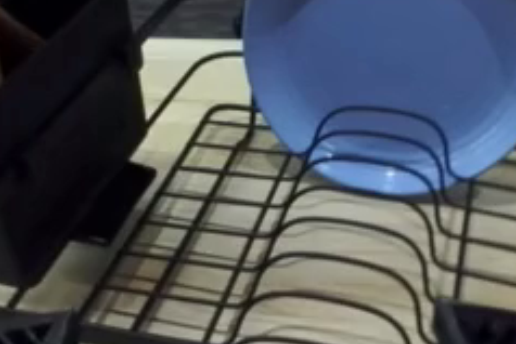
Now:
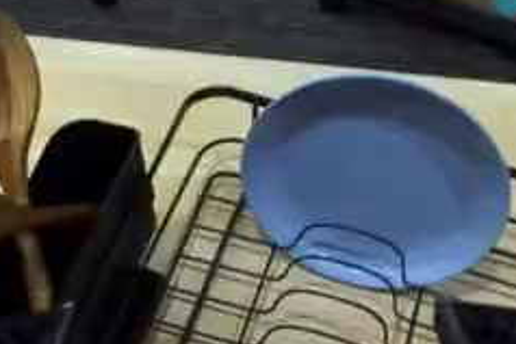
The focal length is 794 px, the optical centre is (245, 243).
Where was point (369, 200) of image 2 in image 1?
[396, 81]
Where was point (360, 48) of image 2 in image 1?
hidden
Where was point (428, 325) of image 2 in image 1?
[485, 229]
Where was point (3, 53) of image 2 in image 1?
out of view
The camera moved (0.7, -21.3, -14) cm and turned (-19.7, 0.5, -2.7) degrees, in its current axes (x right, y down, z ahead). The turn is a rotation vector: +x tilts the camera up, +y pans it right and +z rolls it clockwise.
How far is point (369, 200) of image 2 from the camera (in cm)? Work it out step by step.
Match in image 1: (396, 81)
Lens distortion: small
Corrected for the turn = (396, 81) rotated by (19.7, -0.5, 2.7) degrees = (426, -229)
Disparity in y = -229 − 200 = -429 px
Pixels from centre = -229 − 243 = -472 px
Depth = (focal length × move down − pixels from centre × move ahead) ÷ disparity = (794 × (-21.3) − (-472) × (-14)) ÷ (-429) = (-16912.2 − 6608) ÷ (-429) = -23520.2 ÷ (-429) = 54.8 cm
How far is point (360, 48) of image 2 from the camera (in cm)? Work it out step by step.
Match in image 1: hidden, so can't triangulate
Depth ≈ 196.8 cm
